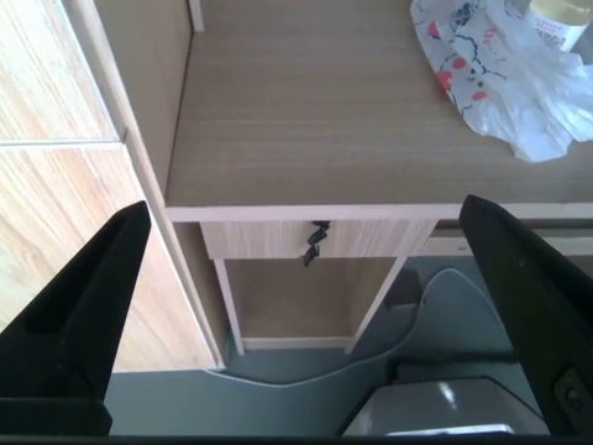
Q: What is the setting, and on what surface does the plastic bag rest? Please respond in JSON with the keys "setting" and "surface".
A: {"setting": "indoors, at a desk", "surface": "wooden desktop"}
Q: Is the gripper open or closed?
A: The gripper is open.
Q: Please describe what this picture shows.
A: The picture shows a wooden desk viewed from above between two black gripper fingers, with a white patterned plastic bag and a container at the upper right and a small drawer with a key in it beneath the desktop.
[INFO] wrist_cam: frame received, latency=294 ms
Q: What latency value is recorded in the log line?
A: 294 ms
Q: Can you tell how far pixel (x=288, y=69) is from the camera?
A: Depth: 57.7 centimeters.
